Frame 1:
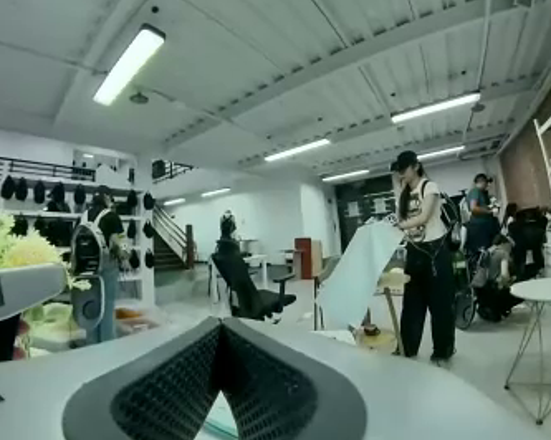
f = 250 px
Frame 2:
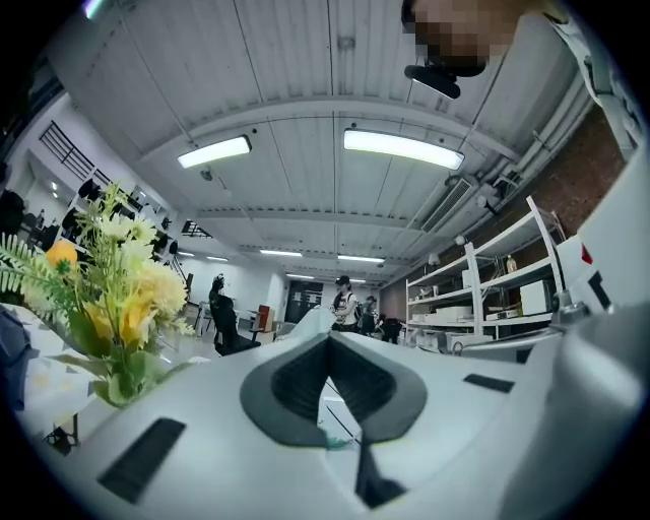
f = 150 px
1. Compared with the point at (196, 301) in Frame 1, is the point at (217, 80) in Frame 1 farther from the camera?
No
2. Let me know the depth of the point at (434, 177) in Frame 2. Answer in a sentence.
The distance between the lens and the point at (434, 177) in Frame 2 is 5.7 ft.
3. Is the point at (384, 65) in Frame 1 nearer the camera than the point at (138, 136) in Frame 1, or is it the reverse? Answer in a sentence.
Comparing the point at (384, 65) in Frame 1 with the point at (138, 136) in Frame 1, the nearer to the camera is the point at (384, 65) in Frame 1.
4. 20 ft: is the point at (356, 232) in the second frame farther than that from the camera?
No
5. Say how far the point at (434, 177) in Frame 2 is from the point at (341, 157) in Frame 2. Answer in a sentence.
The vector from the point at (434, 177) in Frame 2 to the point at (341, 157) in Frame 2 has a length of 4.3 ft.
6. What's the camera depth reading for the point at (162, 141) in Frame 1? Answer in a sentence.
The point at (162, 141) in Frame 1 has a depth from the camera of 12.9 ft.
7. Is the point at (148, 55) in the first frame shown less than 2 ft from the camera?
No
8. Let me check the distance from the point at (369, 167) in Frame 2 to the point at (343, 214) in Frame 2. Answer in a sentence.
A string stretched from the point at (369, 167) in Frame 2 to the point at (343, 214) in Frame 2 would measure 3.6 ft.
